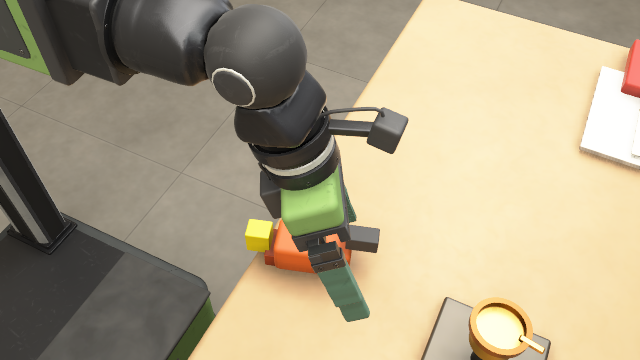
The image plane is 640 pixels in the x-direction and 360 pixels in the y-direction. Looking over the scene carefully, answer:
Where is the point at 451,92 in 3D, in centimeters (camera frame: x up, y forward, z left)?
(16.7, 109.3, -25.0)

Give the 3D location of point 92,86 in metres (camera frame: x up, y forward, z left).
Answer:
(0.354, 2.173, 0.861)

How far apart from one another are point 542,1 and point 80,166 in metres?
2.065

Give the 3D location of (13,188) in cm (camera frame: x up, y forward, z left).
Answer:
(-1.8, 123.1, 65.7)

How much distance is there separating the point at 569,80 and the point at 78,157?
1.553 metres

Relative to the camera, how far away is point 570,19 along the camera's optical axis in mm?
2501

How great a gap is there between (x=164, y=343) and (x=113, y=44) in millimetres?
474

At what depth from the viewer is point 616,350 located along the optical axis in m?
0.776

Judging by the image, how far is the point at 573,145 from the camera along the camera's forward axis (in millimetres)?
1013

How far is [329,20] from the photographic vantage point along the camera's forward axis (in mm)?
2462

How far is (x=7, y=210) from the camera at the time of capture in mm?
1327

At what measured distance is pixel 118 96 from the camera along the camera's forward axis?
2141 millimetres

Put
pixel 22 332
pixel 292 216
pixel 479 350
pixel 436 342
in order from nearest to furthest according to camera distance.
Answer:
1. pixel 292 216
2. pixel 479 350
3. pixel 436 342
4. pixel 22 332

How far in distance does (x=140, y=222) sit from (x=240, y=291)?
1066mm

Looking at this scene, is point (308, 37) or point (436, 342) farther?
point (308, 37)

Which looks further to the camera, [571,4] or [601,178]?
[571,4]

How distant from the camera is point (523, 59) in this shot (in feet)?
3.802

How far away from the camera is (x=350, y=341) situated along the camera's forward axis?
0.777 m

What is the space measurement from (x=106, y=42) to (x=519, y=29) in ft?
3.352

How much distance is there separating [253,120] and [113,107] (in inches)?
72.54

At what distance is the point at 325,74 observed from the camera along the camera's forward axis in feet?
7.355

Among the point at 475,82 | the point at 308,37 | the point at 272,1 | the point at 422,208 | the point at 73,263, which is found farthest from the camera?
the point at 272,1

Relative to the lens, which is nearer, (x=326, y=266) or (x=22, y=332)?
(x=326, y=266)
